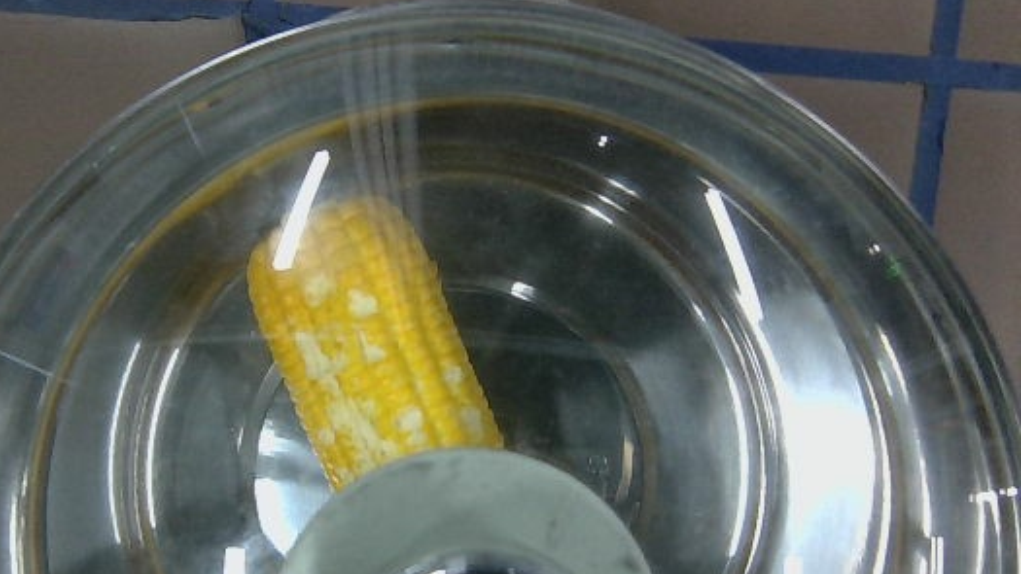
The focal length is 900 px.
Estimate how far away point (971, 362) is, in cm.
19.0
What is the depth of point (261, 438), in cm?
28.9
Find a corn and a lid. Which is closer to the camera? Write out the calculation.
Corn: at (370, 343), depth: about 22.7 cm
Lid: at (749, 432), depth: about 25.1 cm
Depths: 22.7 < 25.1
Closer to the camera: corn
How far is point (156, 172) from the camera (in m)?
0.19
